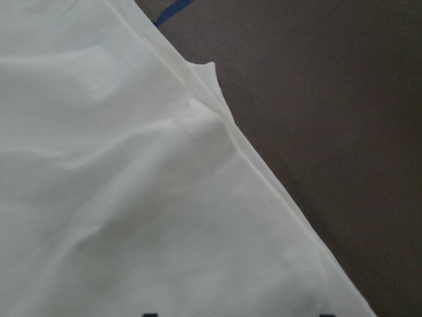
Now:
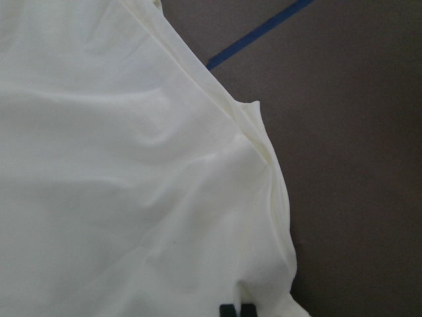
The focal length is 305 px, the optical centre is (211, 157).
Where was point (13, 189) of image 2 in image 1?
out of view
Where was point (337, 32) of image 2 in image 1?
out of view
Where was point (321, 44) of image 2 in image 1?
out of view
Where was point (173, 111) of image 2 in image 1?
[113, 69]
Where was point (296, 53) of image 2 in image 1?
[255, 4]
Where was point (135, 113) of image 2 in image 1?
[69, 73]
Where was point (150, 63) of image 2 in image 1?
[91, 19]
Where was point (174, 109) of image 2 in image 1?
[114, 67]
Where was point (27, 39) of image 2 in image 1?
out of view
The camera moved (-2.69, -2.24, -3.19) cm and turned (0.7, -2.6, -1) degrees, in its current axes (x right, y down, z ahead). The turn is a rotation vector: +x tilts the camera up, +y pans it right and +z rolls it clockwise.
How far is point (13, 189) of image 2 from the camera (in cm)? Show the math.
Match in image 1: out of view, so can't triangulate
Depth ≈ 25.7 cm
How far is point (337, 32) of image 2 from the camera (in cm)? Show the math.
Match in image 1: out of view, so can't triangulate
Depth ≈ 25.9 cm
